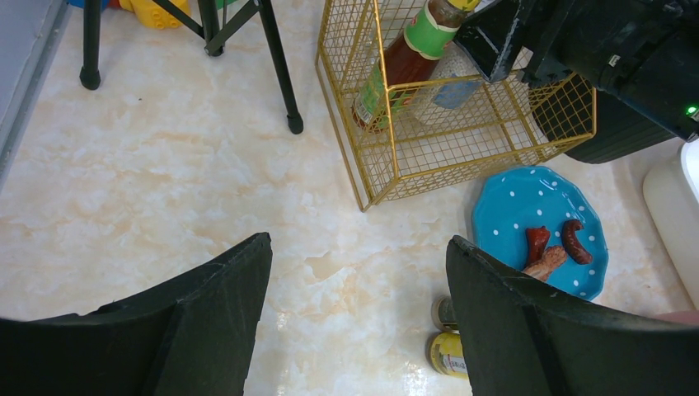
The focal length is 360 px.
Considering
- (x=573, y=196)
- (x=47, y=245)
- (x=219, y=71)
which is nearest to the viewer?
(x=47, y=245)

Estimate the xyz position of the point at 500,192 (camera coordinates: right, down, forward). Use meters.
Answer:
(0.194, -0.007, 0.474)

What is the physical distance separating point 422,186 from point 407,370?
0.21 metres

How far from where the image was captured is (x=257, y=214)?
0.40 m

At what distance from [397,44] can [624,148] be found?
380mm

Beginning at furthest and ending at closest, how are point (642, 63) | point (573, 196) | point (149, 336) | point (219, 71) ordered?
1. point (573, 196)
2. point (219, 71)
3. point (642, 63)
4. point (149, 336)

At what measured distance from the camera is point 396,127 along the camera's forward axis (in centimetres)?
47.6

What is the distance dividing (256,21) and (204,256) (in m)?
0.32

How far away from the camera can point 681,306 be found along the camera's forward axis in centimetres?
49.8

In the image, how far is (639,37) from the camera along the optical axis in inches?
8.64

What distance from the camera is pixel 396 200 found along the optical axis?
17.57 inches

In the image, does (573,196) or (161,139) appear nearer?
(161,139)

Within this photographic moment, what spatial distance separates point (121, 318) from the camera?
0.207 ft

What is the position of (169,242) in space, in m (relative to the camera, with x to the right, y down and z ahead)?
(-0.193, 0.047, 0.368)

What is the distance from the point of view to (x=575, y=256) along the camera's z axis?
0.46m

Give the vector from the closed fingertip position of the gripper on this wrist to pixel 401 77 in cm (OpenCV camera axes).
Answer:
(4.3, -13.1, 18.0)

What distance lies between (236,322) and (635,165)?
0.68 metres

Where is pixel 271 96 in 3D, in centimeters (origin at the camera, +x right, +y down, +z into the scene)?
(-10.6, -12.9, 45.1)

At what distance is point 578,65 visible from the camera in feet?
0.83

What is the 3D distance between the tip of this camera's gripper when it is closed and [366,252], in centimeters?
27.0

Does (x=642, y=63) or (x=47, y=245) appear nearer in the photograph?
(x=642, y=63)

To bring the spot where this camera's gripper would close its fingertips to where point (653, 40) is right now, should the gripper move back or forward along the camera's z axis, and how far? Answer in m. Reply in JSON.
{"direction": "forward", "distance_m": 0.065}

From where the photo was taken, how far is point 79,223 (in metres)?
0.35

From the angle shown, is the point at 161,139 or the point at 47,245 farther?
the point at 161,139

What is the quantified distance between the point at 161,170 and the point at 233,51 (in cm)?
18.2

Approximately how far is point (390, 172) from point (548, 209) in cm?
22.7

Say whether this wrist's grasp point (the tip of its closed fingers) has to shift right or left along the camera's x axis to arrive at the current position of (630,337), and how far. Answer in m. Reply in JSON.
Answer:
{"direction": "right", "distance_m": 0.038}
